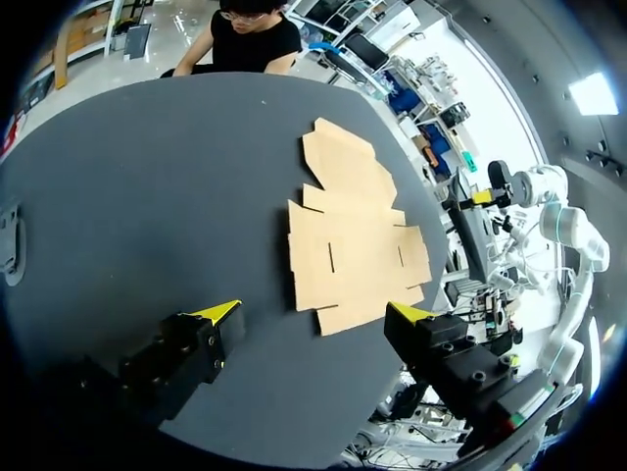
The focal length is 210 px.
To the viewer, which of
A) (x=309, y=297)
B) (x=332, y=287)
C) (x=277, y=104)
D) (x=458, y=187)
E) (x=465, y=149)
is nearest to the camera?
(x=309, y=297)

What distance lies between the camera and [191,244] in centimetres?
19.2

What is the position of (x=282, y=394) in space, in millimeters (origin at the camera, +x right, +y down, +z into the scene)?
(-38, 194, 185)

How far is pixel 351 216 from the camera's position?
35.1 cm

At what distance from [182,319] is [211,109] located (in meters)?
0.315

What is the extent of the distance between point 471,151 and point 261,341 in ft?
15.714

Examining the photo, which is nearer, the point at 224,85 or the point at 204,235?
the point at 204,235

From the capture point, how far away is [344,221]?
0.337 meters

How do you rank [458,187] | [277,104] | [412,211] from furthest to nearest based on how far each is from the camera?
1. [458,187]
2. [412,211]
3. [277,104]

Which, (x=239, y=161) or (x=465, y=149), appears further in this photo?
(x=465, y=149)

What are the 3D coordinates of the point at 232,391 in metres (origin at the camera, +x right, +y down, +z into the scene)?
(-0.088, 0.171, 0.158)

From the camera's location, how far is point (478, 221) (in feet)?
4.655

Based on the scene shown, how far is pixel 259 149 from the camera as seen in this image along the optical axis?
28.7 centimetres

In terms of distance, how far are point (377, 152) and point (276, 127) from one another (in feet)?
0.999

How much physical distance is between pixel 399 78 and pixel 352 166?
14.637ft

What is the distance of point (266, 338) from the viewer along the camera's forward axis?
20.5cm

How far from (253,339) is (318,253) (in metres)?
0.143

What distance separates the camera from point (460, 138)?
126.69 inches

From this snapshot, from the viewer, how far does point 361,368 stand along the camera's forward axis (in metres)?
0.261

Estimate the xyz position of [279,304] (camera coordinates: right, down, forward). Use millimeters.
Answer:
(-41, 87, 229)

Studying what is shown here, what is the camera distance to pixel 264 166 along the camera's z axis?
28.1 centimetres

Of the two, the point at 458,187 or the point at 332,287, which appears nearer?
the point at 332,287

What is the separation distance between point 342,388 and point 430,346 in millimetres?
247
